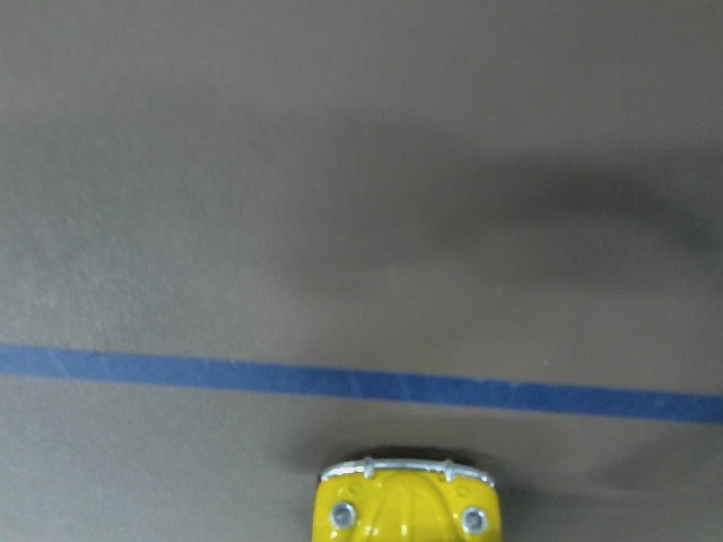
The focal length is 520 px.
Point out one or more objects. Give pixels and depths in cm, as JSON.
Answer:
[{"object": "yellow beetle toy car", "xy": [403, 506], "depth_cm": 12.6}]

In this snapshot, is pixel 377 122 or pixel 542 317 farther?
pixel 542 317

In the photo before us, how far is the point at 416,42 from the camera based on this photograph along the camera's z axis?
0.262 ft

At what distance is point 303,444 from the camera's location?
0.452ft

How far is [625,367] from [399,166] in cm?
7.1

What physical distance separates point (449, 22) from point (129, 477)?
0.142 metres

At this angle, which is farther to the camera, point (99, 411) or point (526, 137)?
point (99, 411)

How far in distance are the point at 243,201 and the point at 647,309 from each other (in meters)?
0.085

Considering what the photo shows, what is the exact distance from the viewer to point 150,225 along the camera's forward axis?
10.0 cm

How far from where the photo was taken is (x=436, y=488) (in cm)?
12.8

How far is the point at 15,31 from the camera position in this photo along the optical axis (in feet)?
0.264

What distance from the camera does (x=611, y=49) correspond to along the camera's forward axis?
8.0cm

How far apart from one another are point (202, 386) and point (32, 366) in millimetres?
40

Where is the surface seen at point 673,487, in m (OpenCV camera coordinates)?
(0.086, 0.059, 0.144)

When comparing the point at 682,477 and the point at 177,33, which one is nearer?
the point at 177,33

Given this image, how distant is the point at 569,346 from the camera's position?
0.115 meters

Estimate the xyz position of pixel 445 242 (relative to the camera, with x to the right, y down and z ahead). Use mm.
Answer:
(16, -6, 101)

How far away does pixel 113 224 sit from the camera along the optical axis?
0.100 metres
